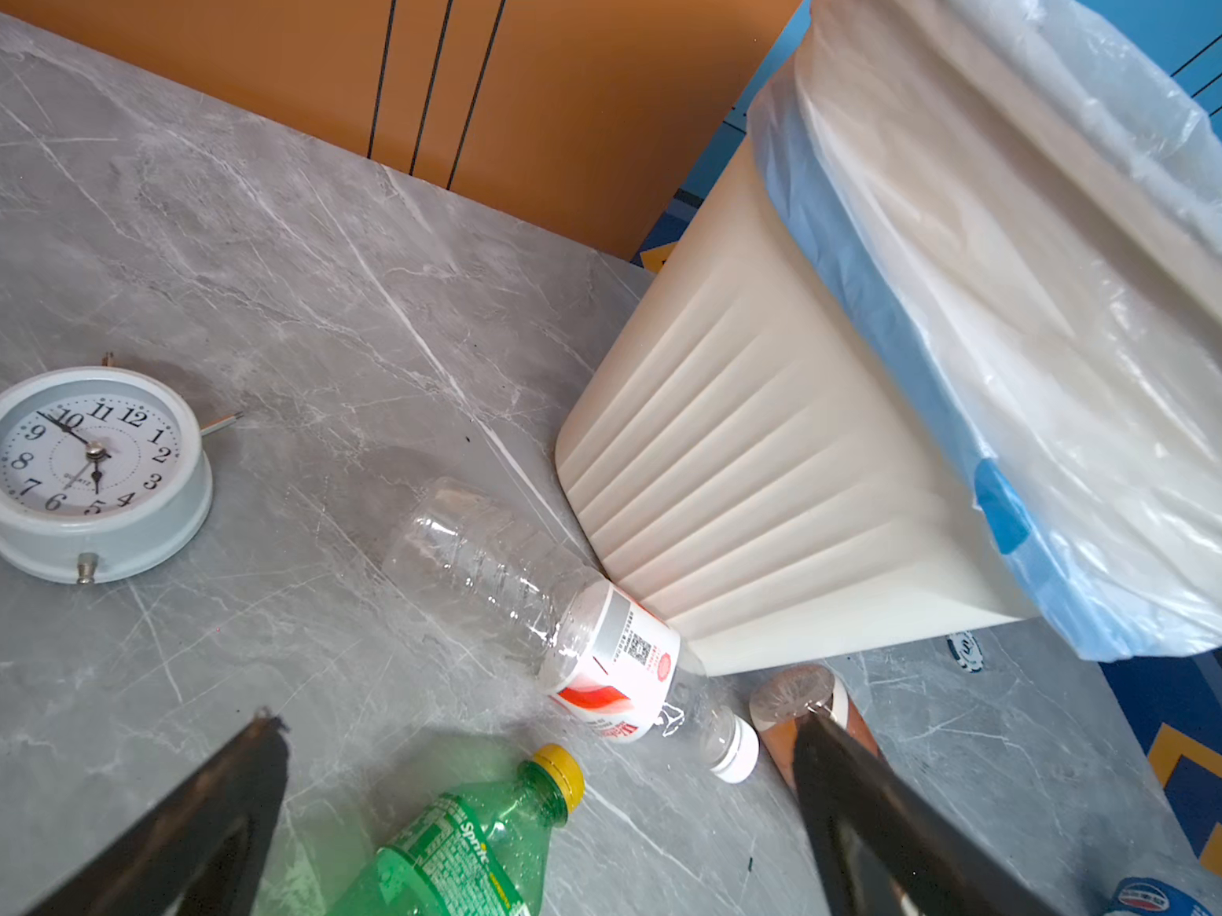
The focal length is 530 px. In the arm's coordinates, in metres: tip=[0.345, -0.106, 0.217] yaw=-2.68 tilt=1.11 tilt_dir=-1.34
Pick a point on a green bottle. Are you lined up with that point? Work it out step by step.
Green bottle: at (459, 871)
Where the gripper would land, going straight down: (356, 799)
Error right in the image: about 0.034 m
Error up in the image: about -0.025 m
Image right, in the arm's axes = (cos(yaw), sin(yaw)) = (cos(-2.68), sin(-2.68)) = (-0.895, -0.445)
Image up, in the arm's axes = (-sin(yaw), cos(yaw)) = (0.445, -0.895)
Move = error right * image right + error up * image up = 0.034 * (-0.895, -0.445) + (-0.025) * (0.445, -0.895) = (-0.042, 0.007) m
Goal = tip + move = (0.345, -0.106) + (-0.042, 0.007) = (0.303, -0.099) m
Distance to move = sqrt((-0.042)^2 + 0.007^2) = 0.043 m
Lined up (within 0.02 m)? 0.043 >= 0.02, so no
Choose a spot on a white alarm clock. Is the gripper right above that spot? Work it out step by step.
White alarm clock: at (82, 456)
Where the gripper would land, going straight down: (356, 799)
Error right in the image: about -0.145 m
Error up in the image: about 0.119 m
Image right, in the arm's axes = (cos(yaw), sin(yaw)) = (cos(-2.68), sin(-2.68)) = (-0.895, -0.445)
Image up, in the arm's axes = (-sin(yaw), cos(yaw)) = (0.445, -0.895)
Move = error right * image right + error up * image up = -0.145 * (-0.895, -0.445) + 0.119 * (0.445, -0.895) = (0.183, -0.042) m
Goal = tip + move = (0.345, -0.106) + (0.183, -0.042) = (0.528, -0.148) m
Distance to move = sqrt(0.183^2 + (-0.042)^2) = 0.188 m
Lined up (within 0.02 m)? 0.188 >= 0.02, so no
